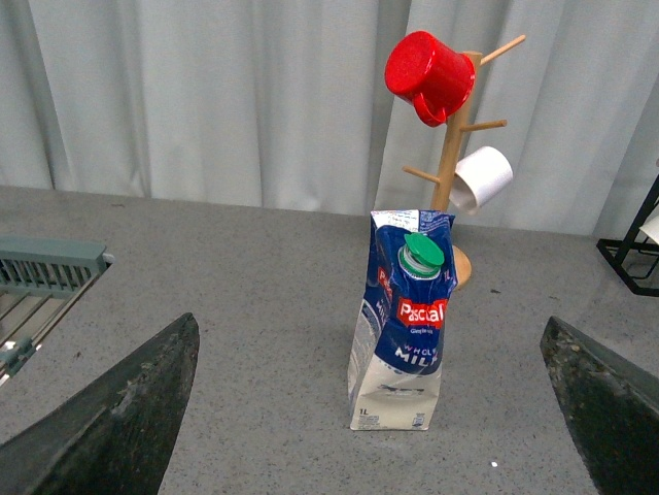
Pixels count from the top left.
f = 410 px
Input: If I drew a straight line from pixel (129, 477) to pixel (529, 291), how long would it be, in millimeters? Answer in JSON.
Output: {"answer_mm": 596}
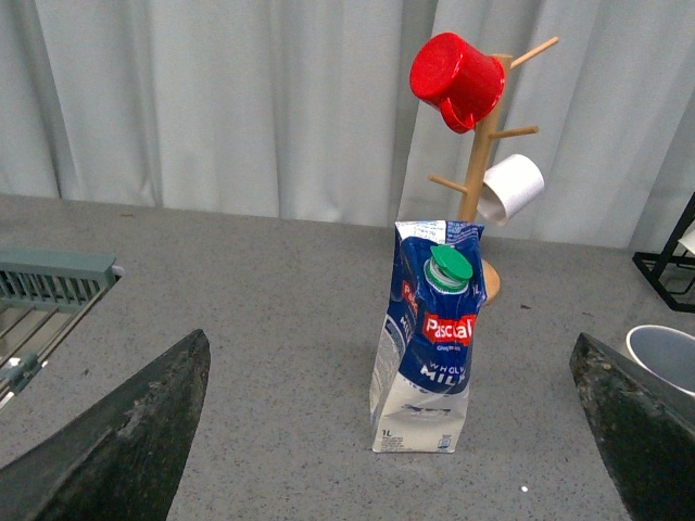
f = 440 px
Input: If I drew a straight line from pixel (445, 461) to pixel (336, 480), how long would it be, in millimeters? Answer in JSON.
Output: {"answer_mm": 98}
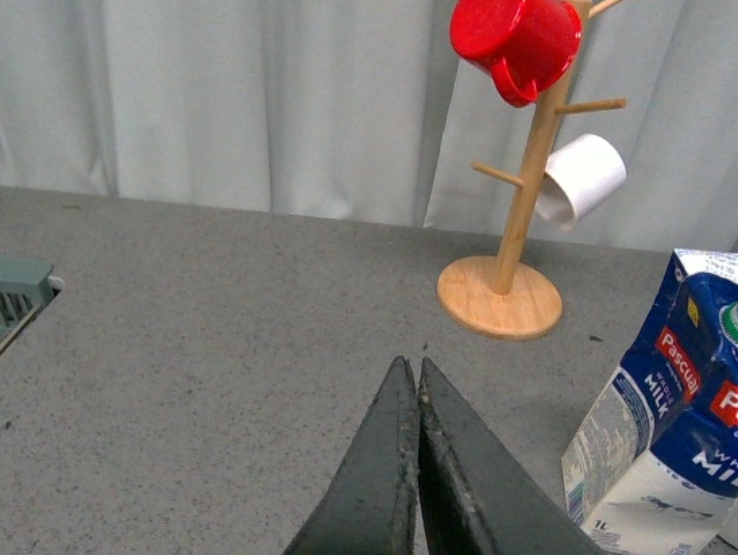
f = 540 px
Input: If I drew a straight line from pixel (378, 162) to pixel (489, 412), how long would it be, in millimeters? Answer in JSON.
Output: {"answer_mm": 326}
